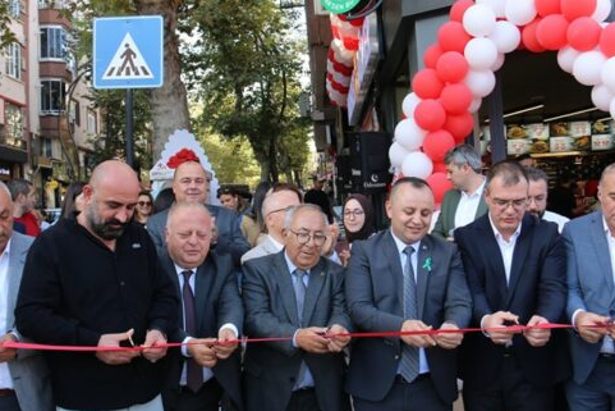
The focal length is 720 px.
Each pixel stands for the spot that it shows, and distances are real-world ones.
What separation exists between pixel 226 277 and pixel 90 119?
1857 inches

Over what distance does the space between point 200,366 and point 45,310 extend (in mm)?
1018

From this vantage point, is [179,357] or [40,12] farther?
[40,12]

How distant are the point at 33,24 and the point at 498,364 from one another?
129 feet

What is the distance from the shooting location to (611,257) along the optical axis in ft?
13.4

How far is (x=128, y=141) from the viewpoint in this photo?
6165 millimetres

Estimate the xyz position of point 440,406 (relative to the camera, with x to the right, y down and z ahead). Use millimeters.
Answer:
(719, 1088, 3947)

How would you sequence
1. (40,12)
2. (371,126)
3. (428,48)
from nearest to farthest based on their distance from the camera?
(428,48)
(371,126)
(40,12)

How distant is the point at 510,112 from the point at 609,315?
11804 mm

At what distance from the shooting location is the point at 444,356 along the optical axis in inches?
156

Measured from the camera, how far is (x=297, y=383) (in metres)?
3.98

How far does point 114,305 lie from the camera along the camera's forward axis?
356cm

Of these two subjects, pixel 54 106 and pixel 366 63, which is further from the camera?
pixel 54 106

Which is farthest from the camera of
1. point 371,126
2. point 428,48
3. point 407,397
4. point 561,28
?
point 371,126

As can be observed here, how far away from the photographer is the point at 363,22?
38.6 feet

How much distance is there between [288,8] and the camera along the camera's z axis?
981 inches

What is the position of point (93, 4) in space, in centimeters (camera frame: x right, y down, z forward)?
(-284, -267, 944)

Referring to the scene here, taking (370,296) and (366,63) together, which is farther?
(366,63)

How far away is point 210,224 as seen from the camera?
13.3 ft

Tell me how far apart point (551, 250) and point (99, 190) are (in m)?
2.49

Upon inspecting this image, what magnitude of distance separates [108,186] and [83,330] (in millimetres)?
710

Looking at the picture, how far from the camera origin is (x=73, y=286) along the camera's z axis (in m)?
3.47

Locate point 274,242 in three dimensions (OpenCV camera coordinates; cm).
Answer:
(-23, 26, 495)
